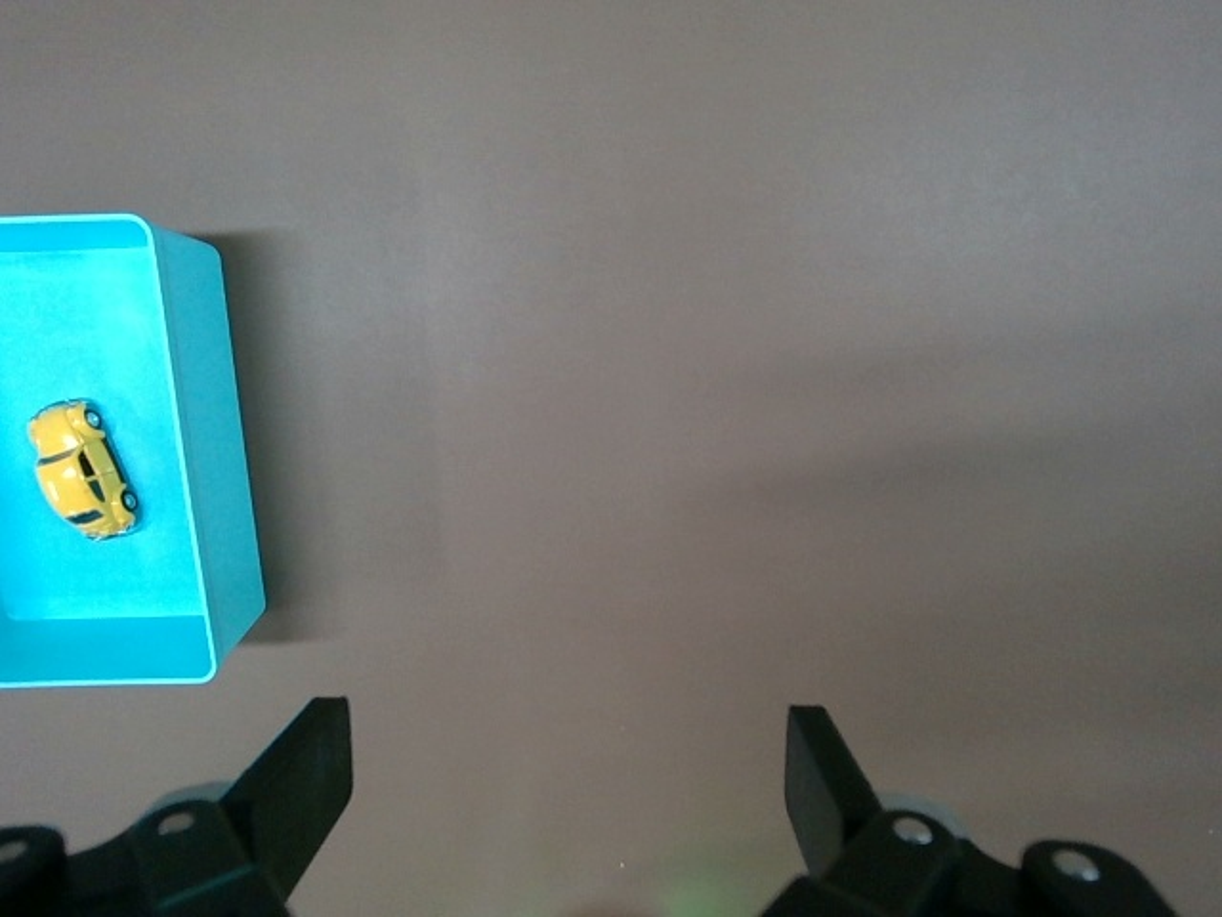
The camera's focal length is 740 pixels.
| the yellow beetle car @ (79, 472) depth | 56.6 centimeters |
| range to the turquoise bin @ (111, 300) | 57.1 centimeters |
